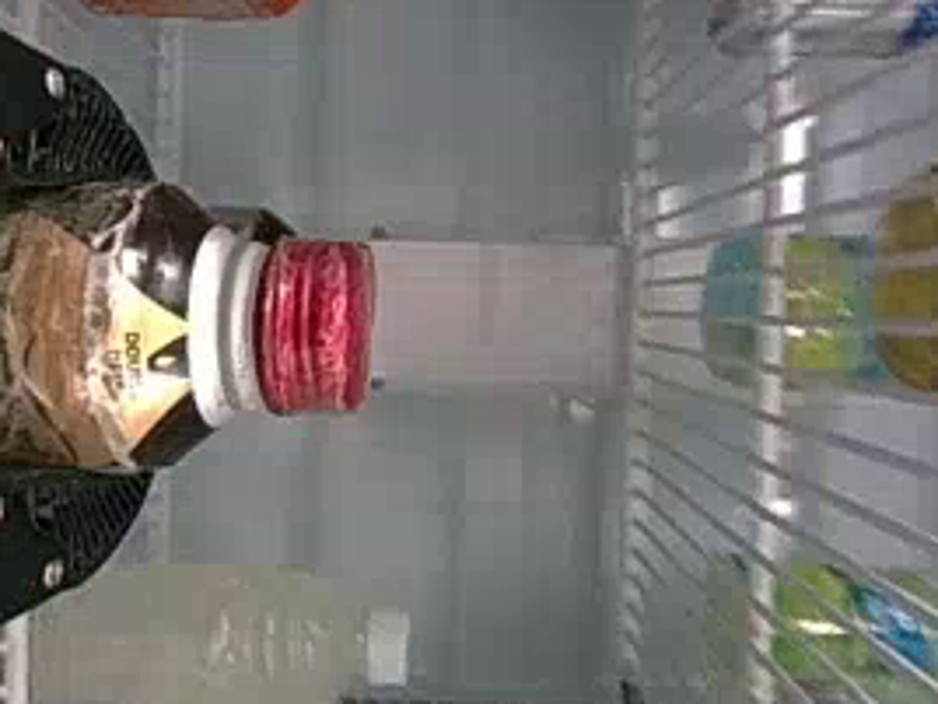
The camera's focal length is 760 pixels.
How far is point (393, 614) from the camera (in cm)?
32.9
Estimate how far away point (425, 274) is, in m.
0.452
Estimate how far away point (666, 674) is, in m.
0.404
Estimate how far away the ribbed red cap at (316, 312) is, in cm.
16.7
